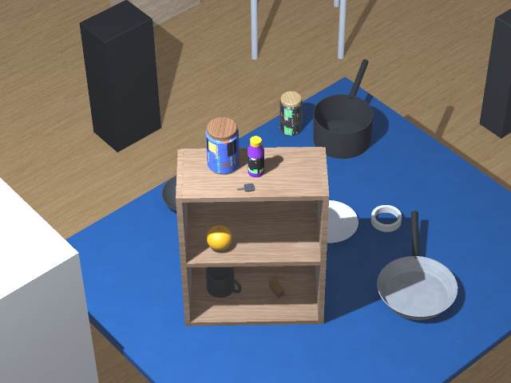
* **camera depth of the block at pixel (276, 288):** 3.86 m
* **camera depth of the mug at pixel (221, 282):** 3.82 m
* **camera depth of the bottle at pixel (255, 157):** 3.44 m
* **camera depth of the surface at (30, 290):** 3.28 m
